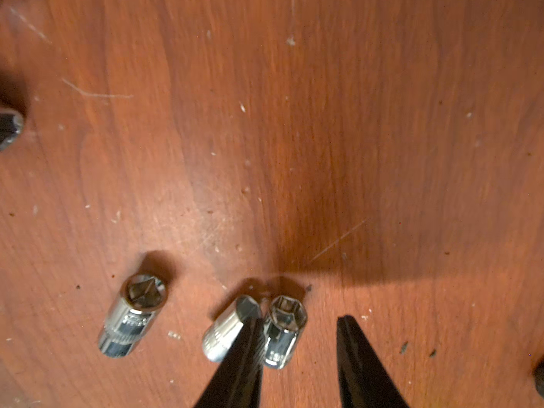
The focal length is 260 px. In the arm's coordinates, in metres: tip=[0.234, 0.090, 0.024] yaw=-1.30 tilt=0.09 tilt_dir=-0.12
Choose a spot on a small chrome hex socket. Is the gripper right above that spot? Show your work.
Small chrome hex socket: at (285, 330)
Spot straight below the gripper: (306, 316)
Error right in the image ~ -0.009 m
Error up in the image ~ -0.001 m
Image right, in the arm's axes = (cos(yaw), sin(yaw)) = (cos(-1.30), sin(-1.30)) = (0.267, -0.964)
Image up, in the arm's axes = (-sin(yaw), cos(yaw)) = (0.964, 0.267)
Move = error right * image right + error up * image up = -0.009 * (0.267, -0.964) + (-0.001) * (0.964, 0.267) = (-0.003, 0.008) m
New position = tip + move = (0.234, 0.090) + (-0.003, 0.008) = (0.231, 0.098) m
Length of the move = sqrt((-0.003)**2 + 0.008**2) = 0.009 m
Lined up (within 0.02 m)? 0.009 < 0.02, so yes
